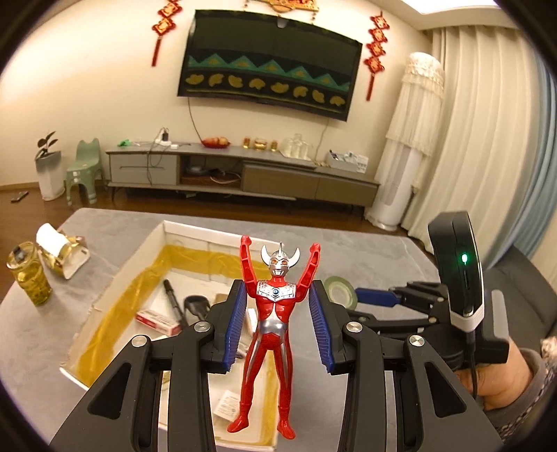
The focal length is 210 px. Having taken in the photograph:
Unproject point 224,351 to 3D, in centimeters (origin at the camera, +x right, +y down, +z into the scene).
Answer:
(-1.9, 4.4, 6.8)

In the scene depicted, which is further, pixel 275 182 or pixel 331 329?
pixel 275 182

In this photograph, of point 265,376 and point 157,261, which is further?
point 157,261

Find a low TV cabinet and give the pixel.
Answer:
[244,174]

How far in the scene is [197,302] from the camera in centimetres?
32.4

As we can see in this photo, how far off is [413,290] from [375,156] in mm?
2095

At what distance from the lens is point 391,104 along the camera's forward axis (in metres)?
1.631

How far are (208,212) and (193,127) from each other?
73.6 centimetres

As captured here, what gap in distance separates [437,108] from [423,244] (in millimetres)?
1267

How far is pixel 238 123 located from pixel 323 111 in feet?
2.306

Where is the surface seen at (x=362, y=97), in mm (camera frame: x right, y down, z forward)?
(794, -1228, 1581)

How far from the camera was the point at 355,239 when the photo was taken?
2.188 ft

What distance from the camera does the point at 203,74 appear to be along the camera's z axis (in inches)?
48.32

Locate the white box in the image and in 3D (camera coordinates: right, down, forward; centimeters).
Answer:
[195,231], at (-13.5, 0.2, 34.4)

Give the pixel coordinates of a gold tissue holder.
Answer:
[61, 250]

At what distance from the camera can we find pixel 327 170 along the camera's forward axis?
165.9 cm

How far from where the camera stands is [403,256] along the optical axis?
0.634 metres

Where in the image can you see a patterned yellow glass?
(30,278)

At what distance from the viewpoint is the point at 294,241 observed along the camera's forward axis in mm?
586

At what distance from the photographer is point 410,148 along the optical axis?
4.765ft
